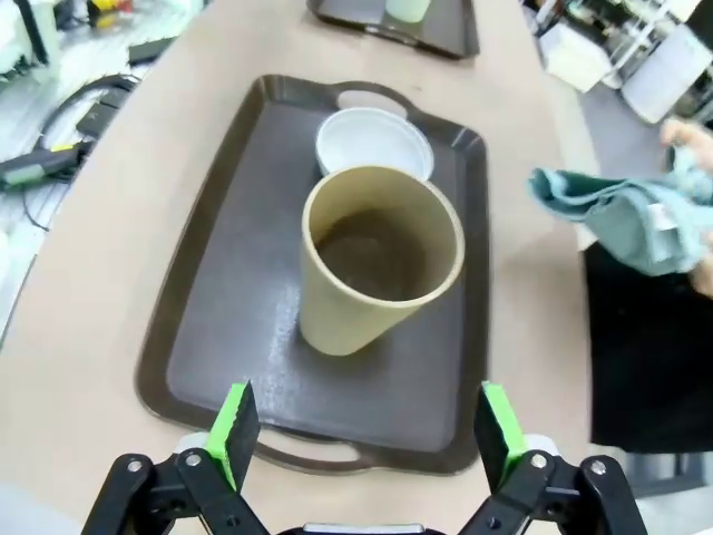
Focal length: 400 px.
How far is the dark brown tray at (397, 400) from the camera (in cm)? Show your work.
Real size ≈ 28.6 cm
Opposite edges: (174, 258), (488, 293)
Apparent size = √((488 - 174)² + (293 - 258)²) = 316 px
Depth = focal length · real size / apparent size = 400 · 28.6 / 316 = 36.2 cm
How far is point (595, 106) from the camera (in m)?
2.281
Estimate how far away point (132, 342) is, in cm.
30.5
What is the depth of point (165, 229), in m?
0.354
